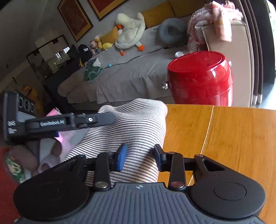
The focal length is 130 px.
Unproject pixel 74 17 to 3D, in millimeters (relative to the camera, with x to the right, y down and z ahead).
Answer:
(-1245, -1912, 1670)

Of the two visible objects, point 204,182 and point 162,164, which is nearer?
point 204,182

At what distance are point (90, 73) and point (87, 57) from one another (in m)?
0.75

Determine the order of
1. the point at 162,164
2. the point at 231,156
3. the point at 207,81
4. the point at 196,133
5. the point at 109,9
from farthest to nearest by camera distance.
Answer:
1. the point at 109,9
2. the point at 207,81
3. the point at 196,133
4. the point at 231,156
5. the point at 162,164

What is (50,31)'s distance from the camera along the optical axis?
6.781 feet

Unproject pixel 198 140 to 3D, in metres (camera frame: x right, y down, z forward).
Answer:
(0.102, 0.041, 0.204)

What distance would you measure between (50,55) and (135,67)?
2.36 meters

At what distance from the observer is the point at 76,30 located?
1915 millimetres

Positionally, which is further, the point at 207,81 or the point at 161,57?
the point at 161,57

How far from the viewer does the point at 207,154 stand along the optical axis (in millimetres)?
176

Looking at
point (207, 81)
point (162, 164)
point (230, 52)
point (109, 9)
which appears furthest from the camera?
point (109, 9)

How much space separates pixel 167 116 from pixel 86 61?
2.37 m

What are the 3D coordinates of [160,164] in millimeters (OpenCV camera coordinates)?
(17, 39, 99)

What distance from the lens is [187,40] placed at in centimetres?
98.2

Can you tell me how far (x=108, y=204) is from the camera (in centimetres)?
4.3

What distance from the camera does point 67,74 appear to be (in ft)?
7.20

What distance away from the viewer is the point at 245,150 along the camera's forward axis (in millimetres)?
141

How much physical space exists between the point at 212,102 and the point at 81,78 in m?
2.19

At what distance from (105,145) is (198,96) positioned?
13.69 inches

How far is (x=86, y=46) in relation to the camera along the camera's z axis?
6.499 feet

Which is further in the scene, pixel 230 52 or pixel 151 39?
pixel 151 39

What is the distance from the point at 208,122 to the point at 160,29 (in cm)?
119.0

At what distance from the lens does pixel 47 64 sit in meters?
2.08
